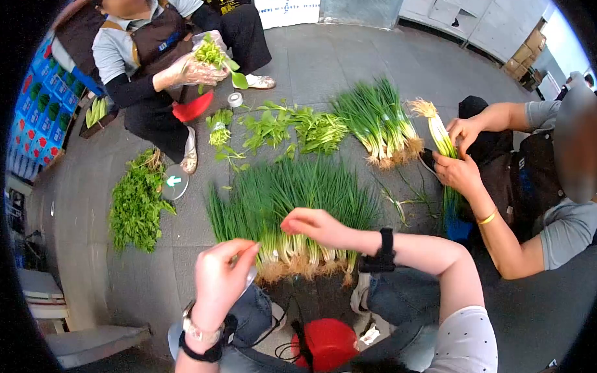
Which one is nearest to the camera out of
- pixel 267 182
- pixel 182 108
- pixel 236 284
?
pixel 236 284

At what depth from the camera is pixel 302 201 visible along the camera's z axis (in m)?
0.66

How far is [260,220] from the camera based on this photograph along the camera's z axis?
26.36 inches

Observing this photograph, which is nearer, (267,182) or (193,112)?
(267,182)

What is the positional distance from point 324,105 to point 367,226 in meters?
0.60

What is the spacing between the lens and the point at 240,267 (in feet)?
0.73

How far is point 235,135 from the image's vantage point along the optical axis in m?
0.88

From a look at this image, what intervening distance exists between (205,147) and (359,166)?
712 millimetres

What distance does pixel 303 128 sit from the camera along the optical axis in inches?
31.86

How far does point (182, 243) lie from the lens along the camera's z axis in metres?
0.75

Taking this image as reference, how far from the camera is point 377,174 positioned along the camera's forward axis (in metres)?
0.81

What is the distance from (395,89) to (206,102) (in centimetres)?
102.8

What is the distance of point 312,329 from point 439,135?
69.0 cm

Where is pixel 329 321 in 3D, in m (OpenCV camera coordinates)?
(0.105, 0.480, 0.587)

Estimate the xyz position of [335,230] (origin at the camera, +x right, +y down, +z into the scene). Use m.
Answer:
(0.060, 0.071, 0.316)

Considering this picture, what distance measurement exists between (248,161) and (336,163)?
37.1cm

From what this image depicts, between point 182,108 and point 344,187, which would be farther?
point 182,108

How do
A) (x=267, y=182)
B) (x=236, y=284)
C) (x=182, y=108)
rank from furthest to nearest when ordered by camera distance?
(x=182, y=108), (x=267, y=182), (x=236, y=284)

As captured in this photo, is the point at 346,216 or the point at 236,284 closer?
the point at 236,284

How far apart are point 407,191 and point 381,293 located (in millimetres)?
483

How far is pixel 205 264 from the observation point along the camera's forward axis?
0.653 ft

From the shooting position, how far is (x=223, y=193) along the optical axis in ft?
2.57

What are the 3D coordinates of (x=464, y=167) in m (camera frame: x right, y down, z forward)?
(0.370, -0.045, 0.332)
